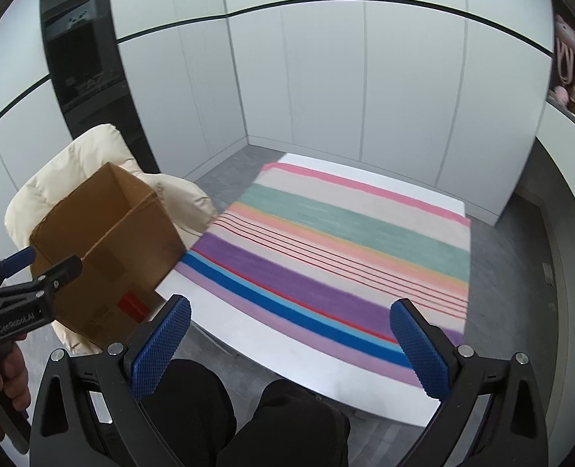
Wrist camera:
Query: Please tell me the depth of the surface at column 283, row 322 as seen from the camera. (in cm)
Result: 36.2 centimetres
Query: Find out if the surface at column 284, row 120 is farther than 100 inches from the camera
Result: no
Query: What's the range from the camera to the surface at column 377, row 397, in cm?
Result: 26.3 centimetres
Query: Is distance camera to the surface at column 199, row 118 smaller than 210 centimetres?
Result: yes
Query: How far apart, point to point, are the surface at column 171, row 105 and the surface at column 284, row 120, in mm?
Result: 720 millimetres
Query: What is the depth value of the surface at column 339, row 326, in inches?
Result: 13.7 inches
